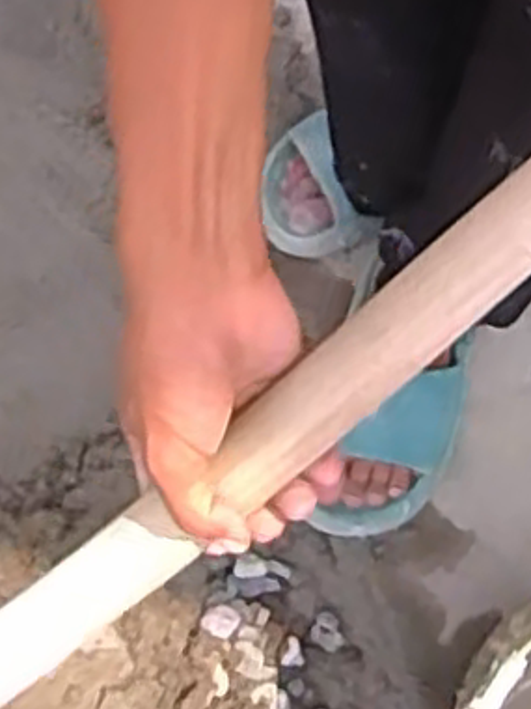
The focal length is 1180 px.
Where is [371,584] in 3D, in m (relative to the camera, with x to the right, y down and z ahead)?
(0.093, 0.202, 1.034)

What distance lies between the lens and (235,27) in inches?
16.60

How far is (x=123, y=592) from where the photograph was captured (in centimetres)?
54.8

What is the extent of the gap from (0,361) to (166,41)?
0.877 meters

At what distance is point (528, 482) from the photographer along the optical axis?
3.465 ft

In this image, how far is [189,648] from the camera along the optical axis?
3.165 feet

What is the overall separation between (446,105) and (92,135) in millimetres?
615

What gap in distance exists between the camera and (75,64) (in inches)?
54.16

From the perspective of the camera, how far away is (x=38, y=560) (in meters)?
1.014

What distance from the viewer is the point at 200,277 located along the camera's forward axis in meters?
0.461

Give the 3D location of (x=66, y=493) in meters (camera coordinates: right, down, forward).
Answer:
(-0.192, 0.134, 1.145)

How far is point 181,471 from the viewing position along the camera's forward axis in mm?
475

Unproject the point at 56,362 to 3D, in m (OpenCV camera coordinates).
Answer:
(-0.217, 0.009, 1.240)

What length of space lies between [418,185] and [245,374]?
0.469 meters

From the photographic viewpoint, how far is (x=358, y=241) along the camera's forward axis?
111.4 centimetres

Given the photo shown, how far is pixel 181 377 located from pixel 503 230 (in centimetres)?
13.8

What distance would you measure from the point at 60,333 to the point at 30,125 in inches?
10.36
